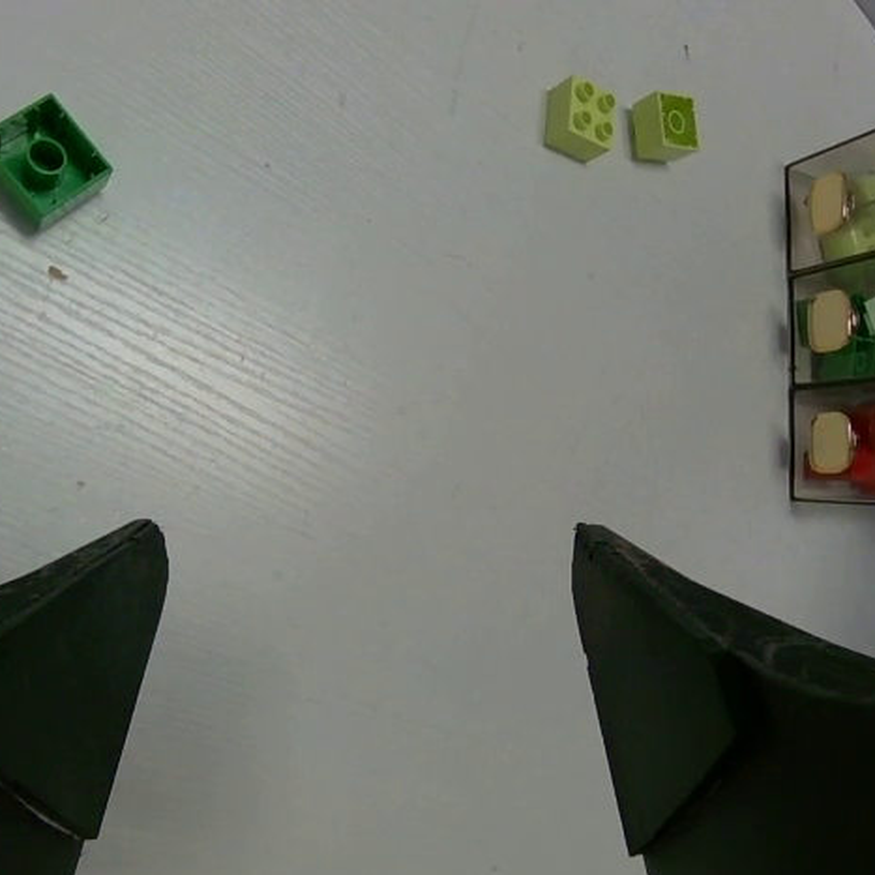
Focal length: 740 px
width (the small dark green lego near <38, 154>) ... 3.3 cm
